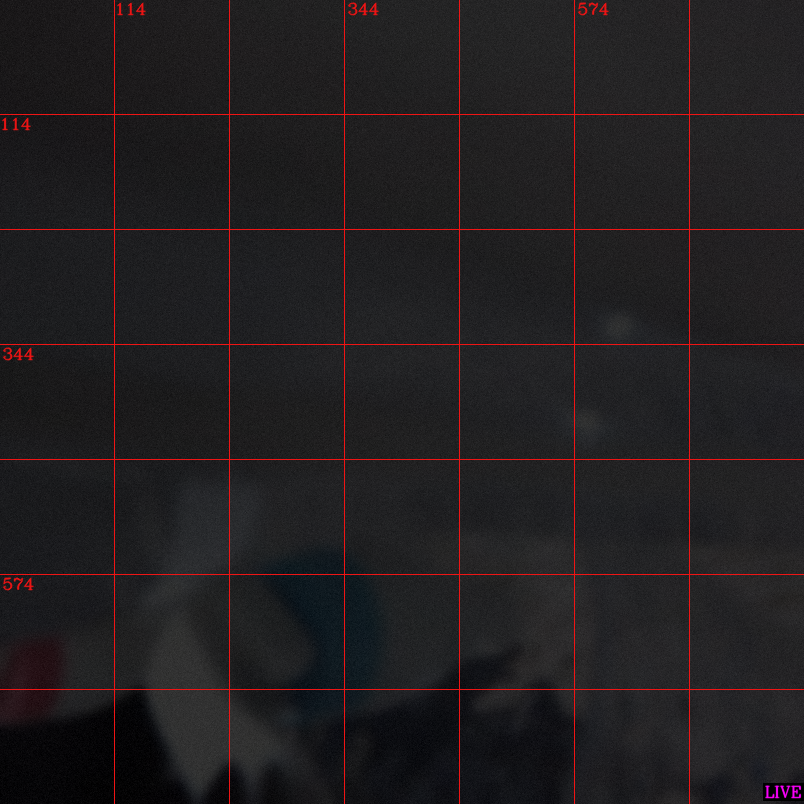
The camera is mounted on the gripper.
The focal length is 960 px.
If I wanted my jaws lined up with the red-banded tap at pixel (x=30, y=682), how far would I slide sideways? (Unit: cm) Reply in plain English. That's 5.5 cm to the left.
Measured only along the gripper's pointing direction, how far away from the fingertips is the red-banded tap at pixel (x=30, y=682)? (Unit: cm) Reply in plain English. The red-banded tap at pixel (x=30, y=682) is 7.6 cm ahead.
